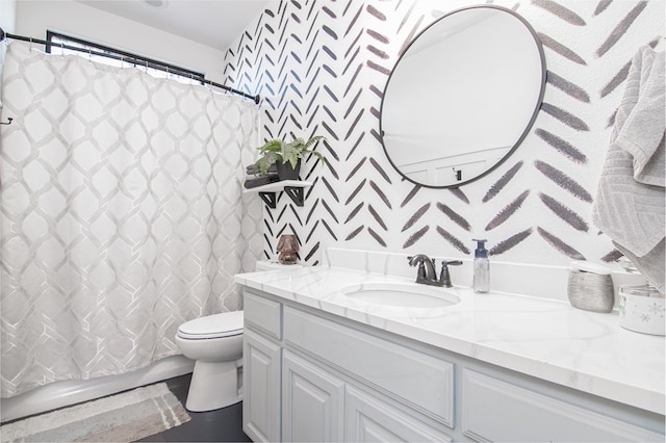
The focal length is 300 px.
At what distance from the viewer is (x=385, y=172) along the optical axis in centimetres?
148

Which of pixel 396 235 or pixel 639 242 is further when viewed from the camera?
pixel 396 235

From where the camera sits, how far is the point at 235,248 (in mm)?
2281

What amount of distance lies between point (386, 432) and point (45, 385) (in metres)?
2.03

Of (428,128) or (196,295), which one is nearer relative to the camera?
(428,128)

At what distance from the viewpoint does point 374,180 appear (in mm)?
1529

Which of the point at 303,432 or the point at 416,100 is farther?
the point at 416,100

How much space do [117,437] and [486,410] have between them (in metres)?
1.77

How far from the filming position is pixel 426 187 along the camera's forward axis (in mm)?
1312

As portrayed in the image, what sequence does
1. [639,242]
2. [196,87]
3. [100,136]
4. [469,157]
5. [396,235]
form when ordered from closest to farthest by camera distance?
[639,242] → [469,157] → [396,235] → [100,136] → [196,87]

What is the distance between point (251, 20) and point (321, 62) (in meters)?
1.13

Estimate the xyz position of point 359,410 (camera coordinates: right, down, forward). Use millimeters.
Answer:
(77, 552, 880)

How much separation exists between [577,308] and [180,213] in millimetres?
2128

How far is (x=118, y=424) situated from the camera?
159cm

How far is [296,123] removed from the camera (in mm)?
2068

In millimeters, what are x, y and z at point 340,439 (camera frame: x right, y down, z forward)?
(24, 679, 938)

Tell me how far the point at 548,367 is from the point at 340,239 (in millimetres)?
1242

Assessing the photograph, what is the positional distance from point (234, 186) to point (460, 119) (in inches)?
65.8

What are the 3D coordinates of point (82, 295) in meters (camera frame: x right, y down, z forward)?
(-1.45, 0.43, 1.74)

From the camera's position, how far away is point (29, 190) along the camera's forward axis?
1631 millimetres

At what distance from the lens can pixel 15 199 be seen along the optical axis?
62.9 inches

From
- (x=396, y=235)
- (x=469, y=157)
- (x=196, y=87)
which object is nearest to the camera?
(x=469, y=157)

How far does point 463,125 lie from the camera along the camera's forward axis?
3.93 feet
